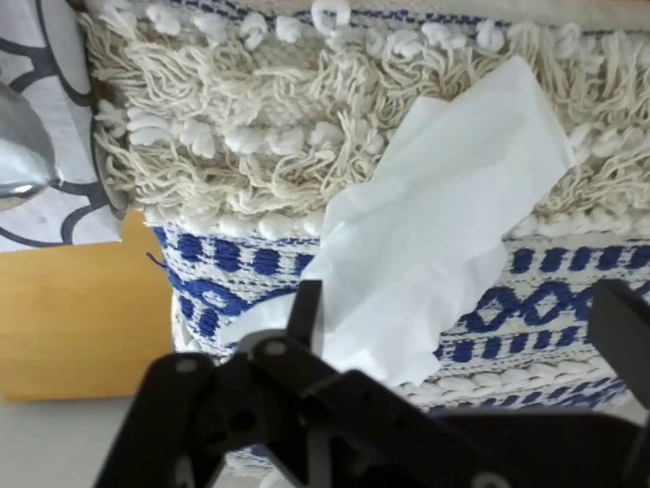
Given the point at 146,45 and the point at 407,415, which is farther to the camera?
the point at 146,45

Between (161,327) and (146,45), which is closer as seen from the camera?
(146,45)

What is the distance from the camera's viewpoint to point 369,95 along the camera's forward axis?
0.736 feet

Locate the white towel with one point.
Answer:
[425, 230]

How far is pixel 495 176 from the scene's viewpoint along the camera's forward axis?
20.5cm

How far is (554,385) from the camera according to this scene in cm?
37.5

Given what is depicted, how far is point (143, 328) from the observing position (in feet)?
1.563

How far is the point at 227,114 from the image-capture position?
0.216 metres

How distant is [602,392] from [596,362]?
0.083 metres

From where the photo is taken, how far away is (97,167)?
8.59 inches

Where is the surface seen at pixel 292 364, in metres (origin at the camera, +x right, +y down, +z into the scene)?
(-0.007, 0.026, 0.109)

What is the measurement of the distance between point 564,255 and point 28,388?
1.677 ft

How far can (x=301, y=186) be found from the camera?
0.232 m

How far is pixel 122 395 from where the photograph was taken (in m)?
0.539

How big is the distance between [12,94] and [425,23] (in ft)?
0.550

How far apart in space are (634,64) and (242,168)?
0.637 ft

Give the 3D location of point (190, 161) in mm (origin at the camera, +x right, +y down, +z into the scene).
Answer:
(-61, -37, 231)
